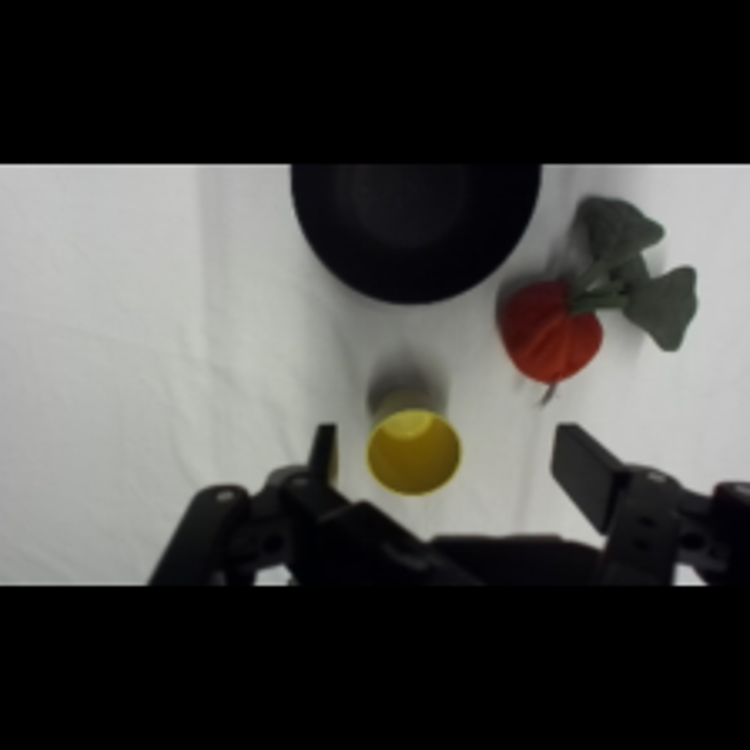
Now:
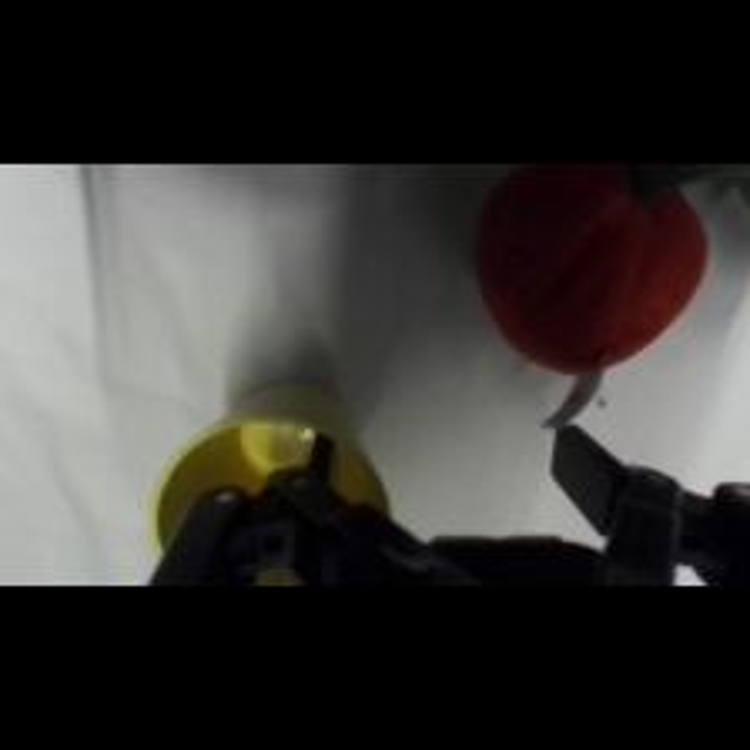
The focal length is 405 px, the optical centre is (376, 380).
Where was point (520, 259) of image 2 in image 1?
[519, 335]
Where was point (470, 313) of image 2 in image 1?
[497, 350]
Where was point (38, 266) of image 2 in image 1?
[288, 335]
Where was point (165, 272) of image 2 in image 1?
[347, 336]
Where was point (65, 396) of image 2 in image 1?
[293, 397]
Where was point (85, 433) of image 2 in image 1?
[301, 415]
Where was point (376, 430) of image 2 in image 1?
[448, 410]
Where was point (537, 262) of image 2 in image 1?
[526, 337]
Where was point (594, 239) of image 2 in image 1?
[548, 330]
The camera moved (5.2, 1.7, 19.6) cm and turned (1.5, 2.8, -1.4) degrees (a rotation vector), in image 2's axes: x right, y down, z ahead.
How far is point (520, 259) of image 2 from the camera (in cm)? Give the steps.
In image 1: (519, 335)
Lens distortion: small
Without the rotation = (519, 335) rotated by (-1.5, -2.8, 1.4) degrees = (498, 350)
Disparity in y = 350 - 259 = 91 px
Pixels from centre = 350 - 380 = -30 px
Depth = (focal length × move down - pixels from centre × move ahead) / disparity = (405 × 1.7 - (-30) × 19.6) / 91 = (688.5 - (-588)) / 91 = 1276.5 / 91 = 14.0 cm
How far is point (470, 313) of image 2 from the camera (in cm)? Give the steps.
In image 1: (497, 350)
Lens distortion: small
Without the rotation = (497, 350) rotated by (-1.5, -2.8, 1.4) degrees = (476, 364)
Disparity in y = 364 - 313 = 51 px
Pixels from centre = 364 - 380 = -16 px
Depth = (focal length × move down - pixels from centre × move ahead) / disparity = (405 × 1.7 - (-16) × 19.6) / 51 = (688.5 - (-313.6)) / 51 = 1002.1 / 51 = 19.6 cm
